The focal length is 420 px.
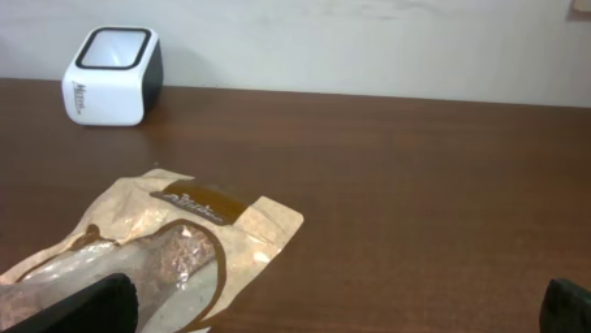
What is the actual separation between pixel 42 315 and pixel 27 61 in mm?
688

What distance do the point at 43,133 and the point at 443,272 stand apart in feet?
1.520

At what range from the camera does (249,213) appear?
1.171 ft

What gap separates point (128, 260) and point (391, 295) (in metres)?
0.183

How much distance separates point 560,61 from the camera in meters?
0.576

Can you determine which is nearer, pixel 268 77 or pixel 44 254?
pixel 44 254

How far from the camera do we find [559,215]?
1.259 ft

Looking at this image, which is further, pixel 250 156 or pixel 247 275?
pixel 250 156

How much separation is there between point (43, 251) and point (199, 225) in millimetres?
125

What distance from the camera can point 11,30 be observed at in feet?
2.039

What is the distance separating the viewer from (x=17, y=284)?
284 mm

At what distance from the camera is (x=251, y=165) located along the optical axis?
456 mm

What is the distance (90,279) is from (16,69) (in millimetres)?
510

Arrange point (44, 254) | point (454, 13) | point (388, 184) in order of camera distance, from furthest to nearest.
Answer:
point (454, 13) > point (388, 184) > point (44, 254)

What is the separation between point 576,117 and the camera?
57.0 cm

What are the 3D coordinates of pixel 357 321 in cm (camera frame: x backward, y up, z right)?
(-29.1, -10.6, 4.3)

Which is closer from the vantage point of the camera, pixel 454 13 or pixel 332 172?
pixel 332 172

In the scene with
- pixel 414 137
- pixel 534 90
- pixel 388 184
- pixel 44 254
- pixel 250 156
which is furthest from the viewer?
pixel 534 90

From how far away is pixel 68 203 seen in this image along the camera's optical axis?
1.322 ft

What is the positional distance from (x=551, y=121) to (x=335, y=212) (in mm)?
382

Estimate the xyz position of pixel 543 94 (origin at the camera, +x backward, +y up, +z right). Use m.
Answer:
(-0.605, 0.110, 0.380)

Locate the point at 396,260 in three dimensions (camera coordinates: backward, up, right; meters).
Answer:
(-0.337, -0.076, 0.082)

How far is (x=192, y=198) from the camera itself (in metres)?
0.360
